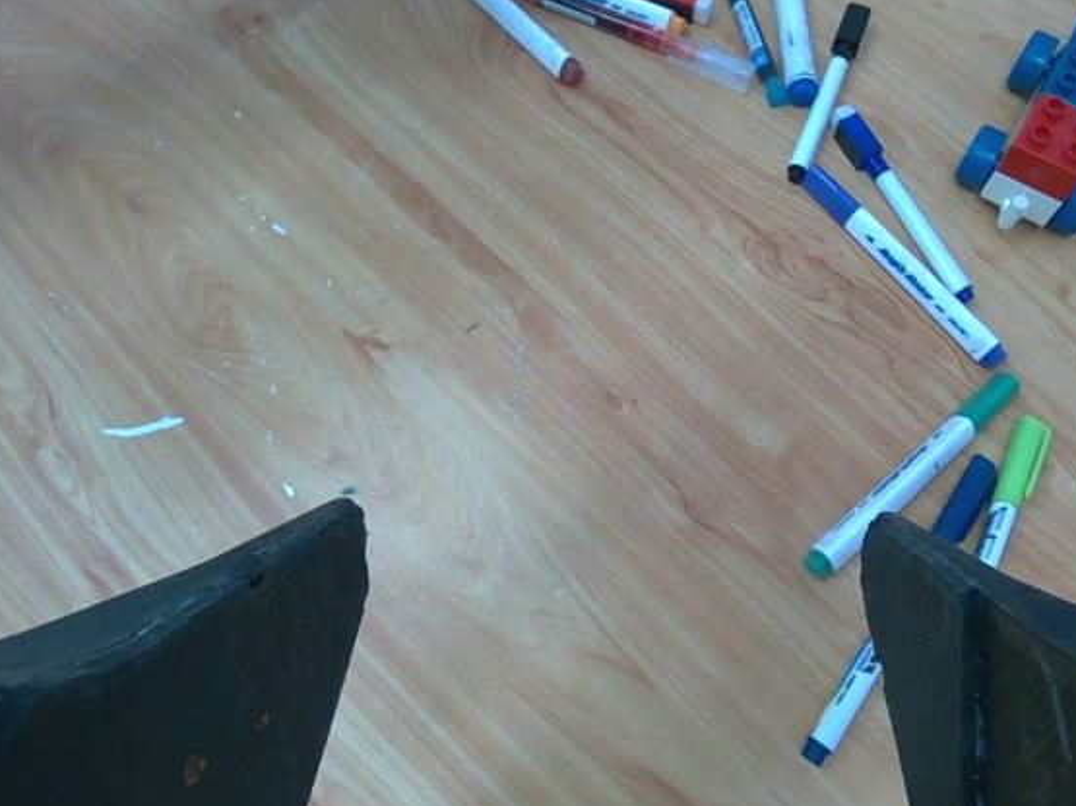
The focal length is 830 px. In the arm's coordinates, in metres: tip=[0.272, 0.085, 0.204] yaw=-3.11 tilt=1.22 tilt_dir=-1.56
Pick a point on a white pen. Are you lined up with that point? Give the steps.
White pen: at (855, 18)
Going straight down, the gripper lands at: (610, 631)
Error right in the image ≈ 0.117 m
Error up in the image ≈ 0.293 m
Image right, in the arm's axes = (cos(yaw), sin(yaw)) = (cos(-3.11), sin(-3.11)) = (-1.000, -0.032)
Image up, in the arm's axes = (-sin(yaw), cos(yaw)) = (0.032, -1.000)
Move = error right × image right + error up × image up = 0.117 × (-1.000, -0.032) + 0.293 × (0.032, -1.000) = (-0.108, -0.297) m
Target = tip + move = (0.272, 0.085) + (-0.108, -0.297) = (0.164, -0.212) m
Length of the move = √((-0.108)² + (-0.297)²) = 0.316 m
Lined up (within 0.02 m)? 0.316 ≥ 0.02, so no
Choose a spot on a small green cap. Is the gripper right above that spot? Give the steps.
Small green cap: at (1032, 434)
Going straight down, the gripper lands at: (610, 631)
Error right in the image ≈ 0.174 m
Error up in the image ≈ 0.079 m
Image right, in the arm's axes = (cos(yaw), sin(yaw)) = (cos(-3.11), sin(-3.11)) = (-1.000, -0.032)
Image up, in the arm's axes = (-sin(yaw), cos(yaw)) = (0.032, -1.000)
Move = error right × image right + error up × image up = 0.174 × (-1.000, -0.032) + 0.079 × (0.032, -1.000) = (-0.171, -0.085) m
Target = tip + move = (0.272, 0.085) + (-0.171, -0.085) = (0.101, 0.000) m
Length of the move = √((-0.171)² + (-0.085)²) = 0.191 m
Lined up (within 0.02 m)? 0.191 ≥ 0.02, so no
